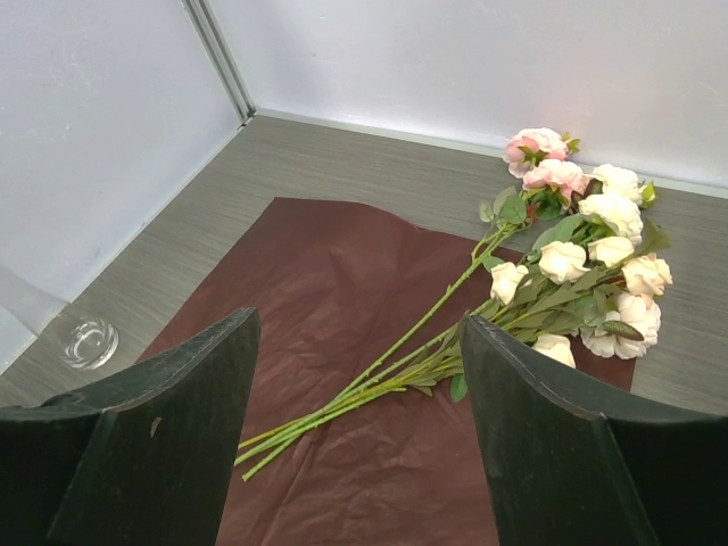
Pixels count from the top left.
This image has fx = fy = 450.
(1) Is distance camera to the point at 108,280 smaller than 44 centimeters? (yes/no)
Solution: No
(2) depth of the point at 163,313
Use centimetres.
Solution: 60.9 centimeters
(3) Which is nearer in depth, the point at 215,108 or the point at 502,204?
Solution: The point at 502,204
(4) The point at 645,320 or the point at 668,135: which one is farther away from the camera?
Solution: The point at 668,135
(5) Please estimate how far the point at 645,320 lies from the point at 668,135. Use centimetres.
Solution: 27.8 centimeters
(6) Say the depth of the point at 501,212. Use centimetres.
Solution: 53.8 centimeters
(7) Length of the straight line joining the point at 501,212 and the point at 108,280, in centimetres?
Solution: 57.7 centimeters
